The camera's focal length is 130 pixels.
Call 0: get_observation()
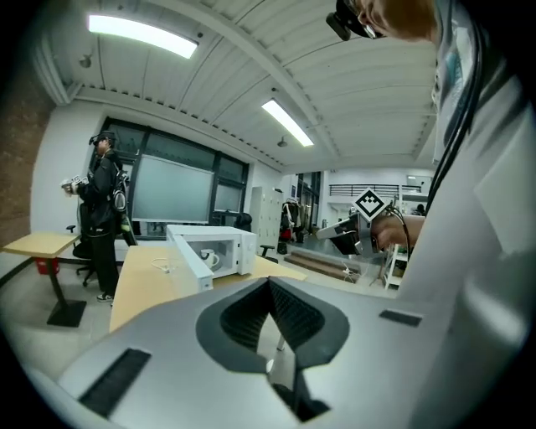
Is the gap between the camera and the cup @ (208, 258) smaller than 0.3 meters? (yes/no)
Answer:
No
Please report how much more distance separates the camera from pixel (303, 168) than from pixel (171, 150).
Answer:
Looks like 1.74 meters.
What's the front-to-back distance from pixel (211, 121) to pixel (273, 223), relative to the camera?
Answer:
Estimated 1.51 meters.
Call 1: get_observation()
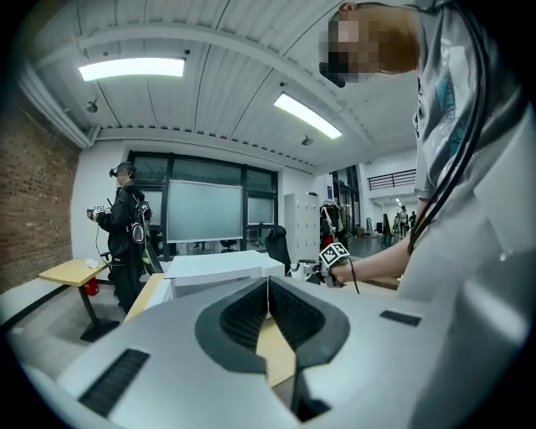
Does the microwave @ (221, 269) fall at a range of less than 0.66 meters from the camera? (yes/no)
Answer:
Yes
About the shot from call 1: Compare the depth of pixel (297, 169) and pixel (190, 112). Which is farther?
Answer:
pixel (297, 169)
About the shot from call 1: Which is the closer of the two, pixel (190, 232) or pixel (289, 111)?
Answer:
Pixel (289, 111) sits closer.
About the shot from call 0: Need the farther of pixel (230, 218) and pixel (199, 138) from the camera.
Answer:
Pixel (230, 218), it's more distant.
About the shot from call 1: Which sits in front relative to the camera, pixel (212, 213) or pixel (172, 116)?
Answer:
It's pixel (172, 116).
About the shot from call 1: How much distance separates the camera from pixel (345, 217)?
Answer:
4.12 meters from the camera.
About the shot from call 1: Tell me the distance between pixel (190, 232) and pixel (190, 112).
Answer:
Close to 2.27 meters.
